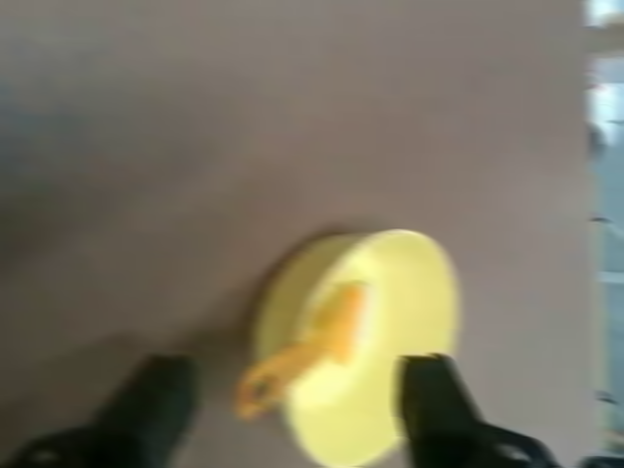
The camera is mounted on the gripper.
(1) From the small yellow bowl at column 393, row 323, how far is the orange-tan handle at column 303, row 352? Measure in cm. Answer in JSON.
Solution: {"answer_cm": 9.6}
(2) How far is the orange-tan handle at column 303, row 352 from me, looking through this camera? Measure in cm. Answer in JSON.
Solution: {"answer_cm": 19.8}
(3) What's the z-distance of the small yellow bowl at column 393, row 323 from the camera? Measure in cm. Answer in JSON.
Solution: {"answer_cm": 27.9}
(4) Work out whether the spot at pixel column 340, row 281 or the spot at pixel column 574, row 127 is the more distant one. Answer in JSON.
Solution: {"answer": "spot at pixel column 574, row 127"}
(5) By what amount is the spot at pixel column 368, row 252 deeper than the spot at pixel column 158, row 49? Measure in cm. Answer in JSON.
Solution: {"answer_cm": 7.3}
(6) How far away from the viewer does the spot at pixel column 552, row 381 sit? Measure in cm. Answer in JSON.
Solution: {"answer_cm": 50.9}
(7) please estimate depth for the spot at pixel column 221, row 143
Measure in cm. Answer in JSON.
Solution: {"answer_cm": 20.7}
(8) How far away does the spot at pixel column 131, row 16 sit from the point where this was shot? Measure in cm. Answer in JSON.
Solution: {"answer_cm": 17.5}
